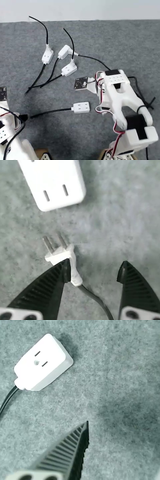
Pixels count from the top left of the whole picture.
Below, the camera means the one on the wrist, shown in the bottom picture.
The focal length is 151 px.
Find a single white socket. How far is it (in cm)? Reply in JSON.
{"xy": [42, 363], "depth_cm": 10.8}
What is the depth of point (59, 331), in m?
0.122
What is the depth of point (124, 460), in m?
0.119
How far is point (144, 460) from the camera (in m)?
0.117
